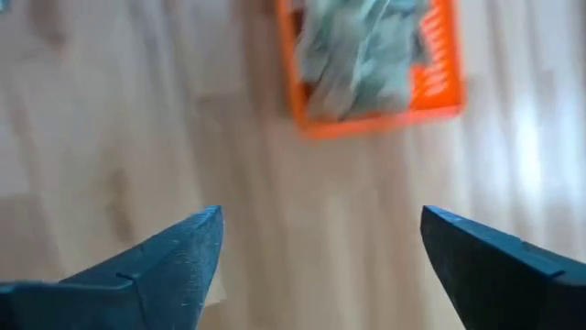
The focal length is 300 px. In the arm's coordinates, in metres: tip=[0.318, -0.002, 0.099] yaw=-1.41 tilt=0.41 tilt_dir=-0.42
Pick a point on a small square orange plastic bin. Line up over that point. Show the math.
Small square orange plastic bin: pixel (438, 86)
Where the gripper would land: (276, 188)
Gap right in the image ~ 0.097 m
Gap up in the image ~ 0.067 m
Image right, in the arm's axes = (cos(yaw), sin(yaw)) = (cos(-1.41), sin(-1.41)) = (0.160, -0.987)
Image up, in the arm's axes = (-sin(yaw), cos(yaw)) = (0.987, 0.160)
Move = gap right * image right + gap up * image up = 0.097 * (0.160, -0.987) + 0.067 * (0.987, 0.160) = (0.082, -0.085) m
New position = tip + move = (0.318, -0.002) + (0.082, -0.085) = (0.400, -0.087) m
Length of the move = sqrt(0.082**2 + (-0.085)**2) = 0.118 m
Lined up before moving (within 0.02 m)? 0.118 >= 0.02, so no
